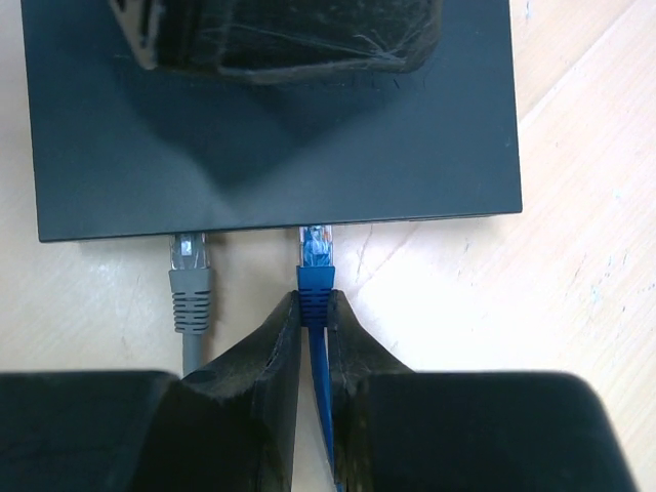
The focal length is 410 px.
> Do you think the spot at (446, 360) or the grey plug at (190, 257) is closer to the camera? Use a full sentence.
In this photo, of the spot at (446, 360) and the grey plug at (190, 257), the one closer to the camera is the grey plug at (190, 257).
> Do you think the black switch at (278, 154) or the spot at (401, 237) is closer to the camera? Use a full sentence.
In this photo, of the black switch at (278, 154) and the spot at (401, 237), the one closer to the camera is the black switch at (278, 154).
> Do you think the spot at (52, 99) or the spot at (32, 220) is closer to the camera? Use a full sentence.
In this photo, of the spot at (52, 99) and the spot at (32, 220), the one closer to the camera is the spot at (52, 99).
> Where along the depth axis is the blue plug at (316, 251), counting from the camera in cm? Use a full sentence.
The blue plug at (316, 251) is at a depth of 13.9 centimetres.
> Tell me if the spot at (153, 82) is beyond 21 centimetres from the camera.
No.
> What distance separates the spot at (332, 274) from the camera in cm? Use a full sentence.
The camera is separated from the spot at (332, 274) by 13.9 centimetres.
